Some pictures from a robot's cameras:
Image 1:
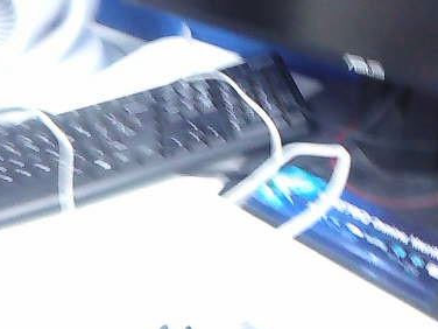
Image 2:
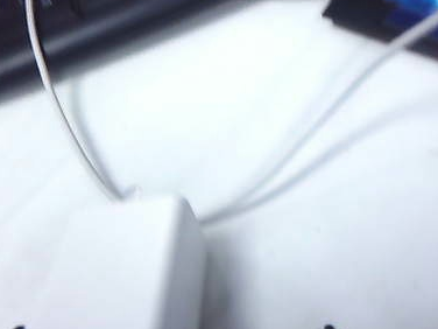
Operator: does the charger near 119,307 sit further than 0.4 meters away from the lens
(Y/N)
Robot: N
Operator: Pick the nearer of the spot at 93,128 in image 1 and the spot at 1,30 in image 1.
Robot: The spot at 93,128 in image 1 is closer to the camera.
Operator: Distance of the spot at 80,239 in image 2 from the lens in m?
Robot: About 0.173 meters from the camera.
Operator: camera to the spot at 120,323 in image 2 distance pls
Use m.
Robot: Close to 0.151 meters.
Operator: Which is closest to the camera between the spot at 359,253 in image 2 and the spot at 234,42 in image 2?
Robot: Should be the spot at 359,253 in image 2.
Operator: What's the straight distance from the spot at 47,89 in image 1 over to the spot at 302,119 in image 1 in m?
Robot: Roughly 0.373 meters.
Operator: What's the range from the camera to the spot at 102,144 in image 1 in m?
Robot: Maybe 0.546 meters.
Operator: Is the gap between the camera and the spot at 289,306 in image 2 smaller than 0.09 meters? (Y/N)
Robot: N
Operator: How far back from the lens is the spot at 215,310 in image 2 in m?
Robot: Depth: 0.187 meters.
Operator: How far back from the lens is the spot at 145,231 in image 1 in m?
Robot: About 0.487 meters from the camera.
